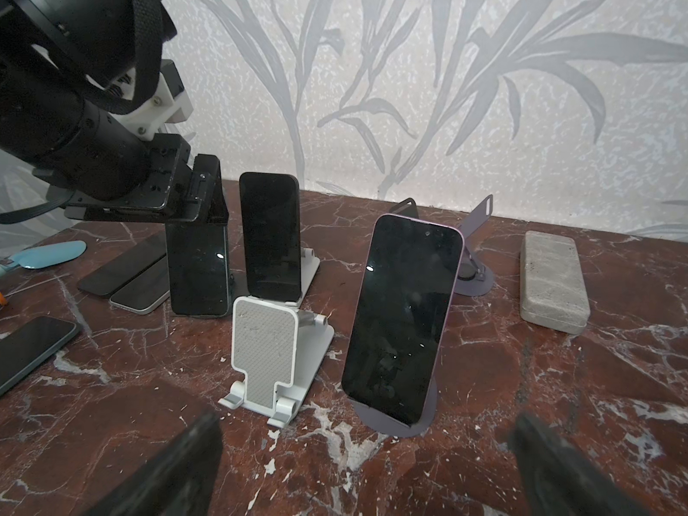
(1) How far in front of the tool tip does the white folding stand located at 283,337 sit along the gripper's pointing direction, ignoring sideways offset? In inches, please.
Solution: 5.2
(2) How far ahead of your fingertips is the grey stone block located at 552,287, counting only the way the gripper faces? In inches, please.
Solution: 9.5
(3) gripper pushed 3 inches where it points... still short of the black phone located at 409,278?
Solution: yes
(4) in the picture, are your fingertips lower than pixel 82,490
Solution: no
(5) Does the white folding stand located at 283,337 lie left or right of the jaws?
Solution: left
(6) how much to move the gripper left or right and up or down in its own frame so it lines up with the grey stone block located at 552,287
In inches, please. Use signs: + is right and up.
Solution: [8.9, -3.8]
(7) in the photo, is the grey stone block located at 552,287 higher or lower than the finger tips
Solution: higher
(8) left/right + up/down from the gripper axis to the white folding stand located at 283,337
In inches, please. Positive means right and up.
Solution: [-2.8, -3.1]
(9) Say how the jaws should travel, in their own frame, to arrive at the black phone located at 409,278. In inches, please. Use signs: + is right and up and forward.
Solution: [1.3, -0.9, 5.2]
